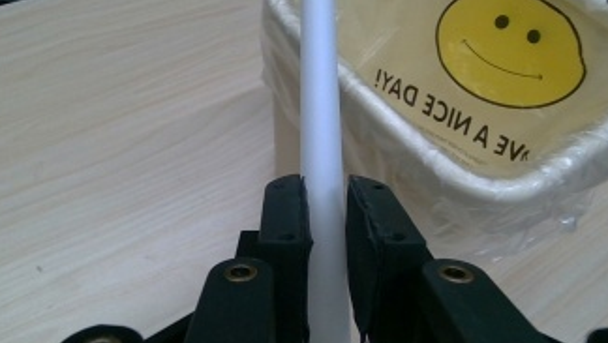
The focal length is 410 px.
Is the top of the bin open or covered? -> The top of the bin is open.
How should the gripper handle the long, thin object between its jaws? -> Keep a steady but gentle hold on it so it doesn't slip or get crushed.
Depth check: which is nearer the camera, pixel column 293, row 40 or pixel column 166, row 186? -> Pixel column 293, row 40.
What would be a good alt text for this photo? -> A black gripper holds a long white rod beside a bin lined with a clear plastic bag that has a yellow smiley face on it.
